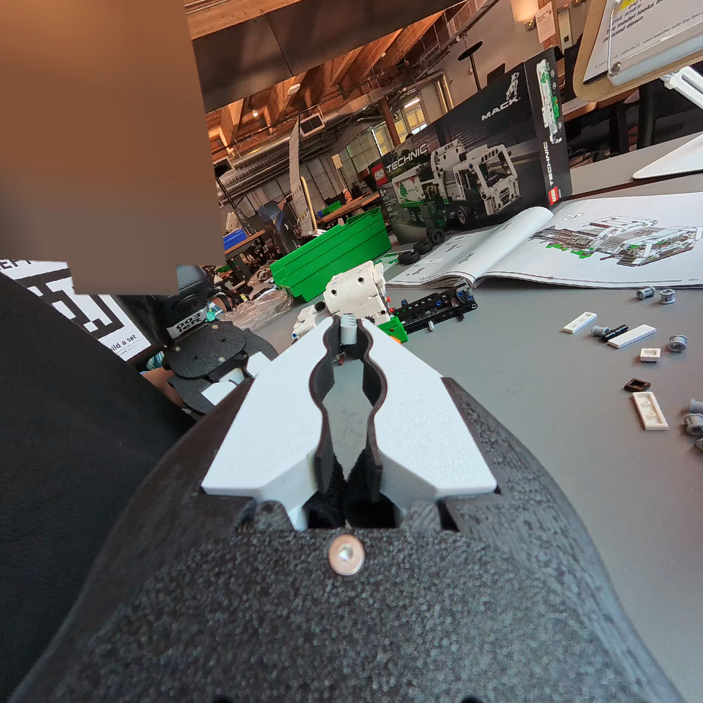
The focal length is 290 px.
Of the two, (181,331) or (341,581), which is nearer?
(341,581)

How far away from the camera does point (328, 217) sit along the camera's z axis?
3.952 metres

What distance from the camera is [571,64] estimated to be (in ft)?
7.156

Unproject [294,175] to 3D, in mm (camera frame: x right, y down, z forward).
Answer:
(-259, -793, 1332)

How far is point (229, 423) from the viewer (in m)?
0.079

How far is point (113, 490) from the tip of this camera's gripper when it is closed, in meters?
0.181

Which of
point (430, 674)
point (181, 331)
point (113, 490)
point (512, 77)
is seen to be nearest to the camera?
point (430, 674)

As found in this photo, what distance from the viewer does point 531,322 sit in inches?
10.02

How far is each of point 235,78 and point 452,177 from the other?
4.370m

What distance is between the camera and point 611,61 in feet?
1.114

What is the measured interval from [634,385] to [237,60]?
4.878 m

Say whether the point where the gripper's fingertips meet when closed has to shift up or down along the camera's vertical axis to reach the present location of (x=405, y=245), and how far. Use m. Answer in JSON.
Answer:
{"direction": "up", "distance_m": 0.240}

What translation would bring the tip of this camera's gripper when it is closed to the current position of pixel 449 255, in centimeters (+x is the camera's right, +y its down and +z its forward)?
(16.2, -14.3, 33.2)

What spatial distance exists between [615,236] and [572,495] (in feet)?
0.934

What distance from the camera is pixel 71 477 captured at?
16.8cm

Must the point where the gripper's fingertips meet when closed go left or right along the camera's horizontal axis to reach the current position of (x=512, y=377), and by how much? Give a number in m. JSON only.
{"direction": "right", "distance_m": 0.118}

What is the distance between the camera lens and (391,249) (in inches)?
29.28

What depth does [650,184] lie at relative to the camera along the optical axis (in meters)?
0.364

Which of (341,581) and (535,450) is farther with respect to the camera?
(535,450)

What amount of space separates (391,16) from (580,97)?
216.86 inches

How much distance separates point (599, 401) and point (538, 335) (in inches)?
3.16

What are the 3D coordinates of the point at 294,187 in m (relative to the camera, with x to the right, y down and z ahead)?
(-0.264, -0.765, 1.375)

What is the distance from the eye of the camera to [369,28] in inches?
153.21

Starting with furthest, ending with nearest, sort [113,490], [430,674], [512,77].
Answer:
[512,77], [113,490], [430,674]

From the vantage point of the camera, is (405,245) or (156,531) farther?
(405,245)

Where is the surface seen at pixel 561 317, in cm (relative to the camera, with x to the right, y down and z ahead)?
(17.3, -2.8, 24.3)

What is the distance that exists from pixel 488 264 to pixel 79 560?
43.5cm
